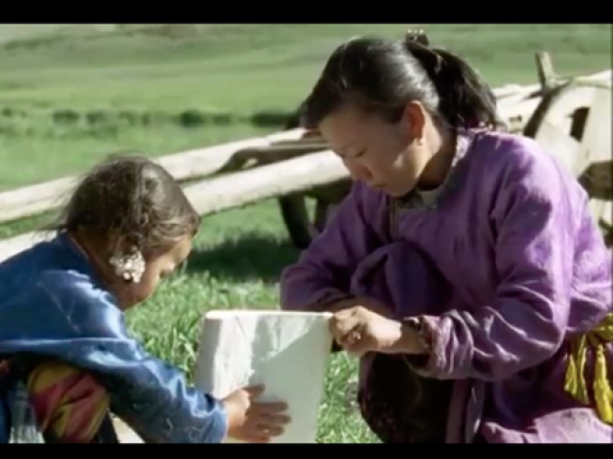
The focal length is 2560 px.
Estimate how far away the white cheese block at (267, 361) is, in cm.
449.4
